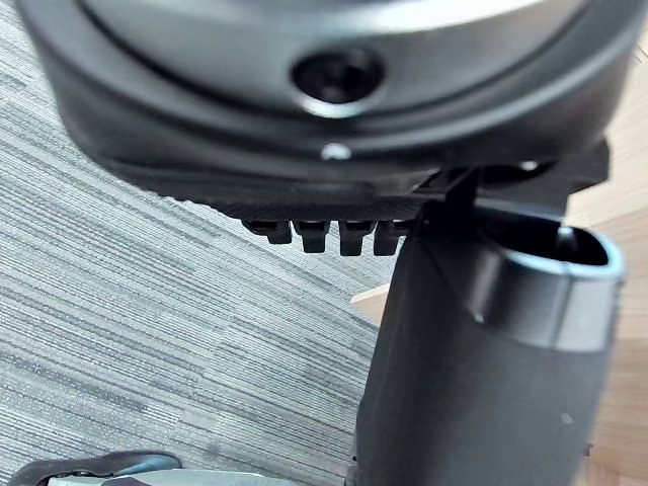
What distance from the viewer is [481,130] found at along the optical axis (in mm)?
44

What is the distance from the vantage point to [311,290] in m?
0.557

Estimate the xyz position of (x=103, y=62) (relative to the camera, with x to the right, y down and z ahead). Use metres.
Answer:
(-0.030, -0.026, 0.039)

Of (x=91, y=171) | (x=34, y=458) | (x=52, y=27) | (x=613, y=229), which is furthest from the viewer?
(x=91, y=171)

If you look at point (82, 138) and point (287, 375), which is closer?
point (82, 138)

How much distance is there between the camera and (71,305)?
402 millimetres

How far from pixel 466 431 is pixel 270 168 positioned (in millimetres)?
52

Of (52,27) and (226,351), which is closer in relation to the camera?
(52,27)

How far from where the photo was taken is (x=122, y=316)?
42.3 centimetres

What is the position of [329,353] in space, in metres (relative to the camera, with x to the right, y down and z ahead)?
(-0.014, 0.166, 0.545)

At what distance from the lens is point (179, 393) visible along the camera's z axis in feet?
1.421

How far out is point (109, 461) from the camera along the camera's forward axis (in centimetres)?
38.1

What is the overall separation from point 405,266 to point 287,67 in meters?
0.042

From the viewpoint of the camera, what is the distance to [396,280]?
0.069 m

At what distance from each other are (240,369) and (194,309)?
116mm

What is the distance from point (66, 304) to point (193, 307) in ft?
0.504

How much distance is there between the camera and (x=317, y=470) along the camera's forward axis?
0.494m

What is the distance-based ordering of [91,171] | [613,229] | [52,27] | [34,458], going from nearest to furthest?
[52,27], [613,229], [34,458], [91,171]

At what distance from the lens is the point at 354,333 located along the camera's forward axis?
0.578m

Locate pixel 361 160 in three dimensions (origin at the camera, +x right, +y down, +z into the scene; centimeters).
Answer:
(0.4, -1.6, 4.7)

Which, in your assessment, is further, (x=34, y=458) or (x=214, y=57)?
(x=34, y=458)

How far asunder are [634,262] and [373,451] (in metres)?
0.267

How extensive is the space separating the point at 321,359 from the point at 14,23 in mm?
719
